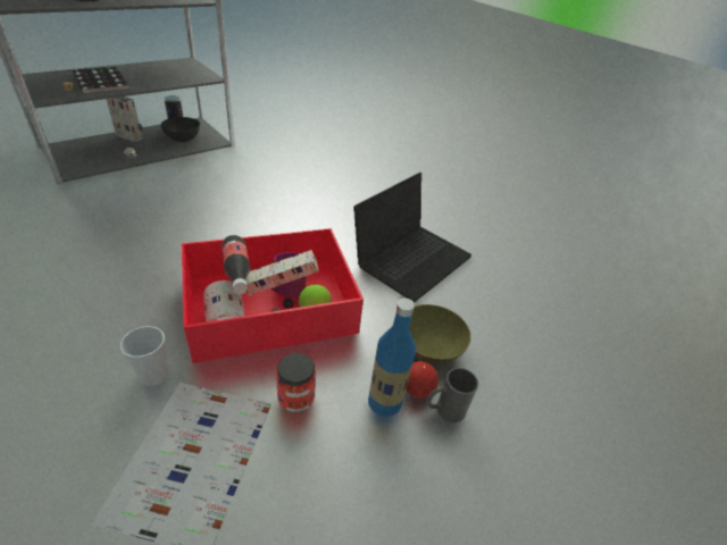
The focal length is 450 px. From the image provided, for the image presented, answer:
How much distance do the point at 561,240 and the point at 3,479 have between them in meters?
1.60

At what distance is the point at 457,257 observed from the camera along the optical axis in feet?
4.59

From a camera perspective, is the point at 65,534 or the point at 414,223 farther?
the point at 414,223

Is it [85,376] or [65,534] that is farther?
[85,376]

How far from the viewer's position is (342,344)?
1103 millimetres

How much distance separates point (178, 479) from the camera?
82.2cm

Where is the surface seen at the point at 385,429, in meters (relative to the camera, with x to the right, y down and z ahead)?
(0.046, 0.329, 0.938)

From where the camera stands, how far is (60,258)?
4.087ft

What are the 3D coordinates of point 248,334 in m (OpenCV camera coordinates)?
(-0.261, 0.140, 1.014)

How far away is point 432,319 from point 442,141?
120.4 centimetres

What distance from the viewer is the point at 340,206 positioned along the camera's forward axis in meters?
1.58

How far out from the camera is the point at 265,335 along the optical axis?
103.4cm

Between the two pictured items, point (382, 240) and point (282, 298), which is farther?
point (382, 240)

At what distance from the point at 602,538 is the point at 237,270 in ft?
2.94

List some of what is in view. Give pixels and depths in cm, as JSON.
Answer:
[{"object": "box", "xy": [281, 273], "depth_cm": 107.2}, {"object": "bottle", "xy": [236, 262], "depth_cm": 104.1}, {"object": "jar", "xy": [295, 382], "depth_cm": 88.4}]

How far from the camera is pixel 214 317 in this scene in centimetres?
101.7

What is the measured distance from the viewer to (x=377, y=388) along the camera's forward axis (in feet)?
3.00

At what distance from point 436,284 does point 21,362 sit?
3.370ft
